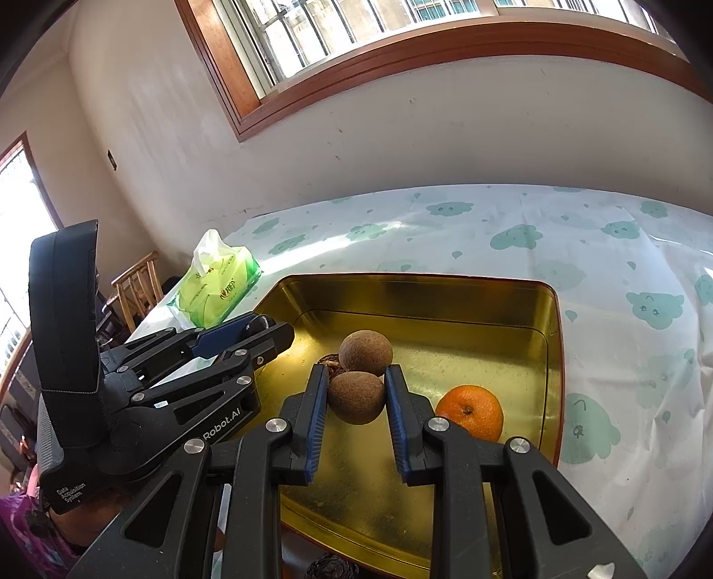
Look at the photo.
Question: Find the distance between the wooden chair at (136, 290) and the camera. Answer in mm.
Answer: approx. 1010 mm

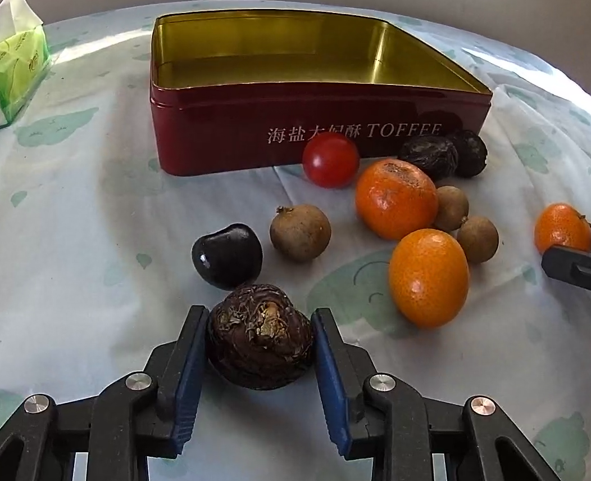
Question: Find the distance between the spot at pixel (301, 29) and the camera. Answer in mm.
Answer: approx. 297 mm

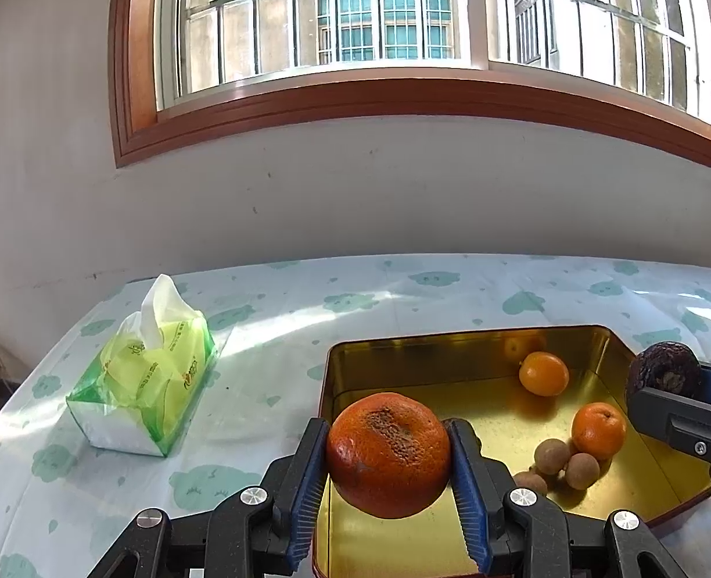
Question: Find the distance between the scarred orange at (388, 453) and the camera. Answer in mm.
Answer: approx. 93 mm

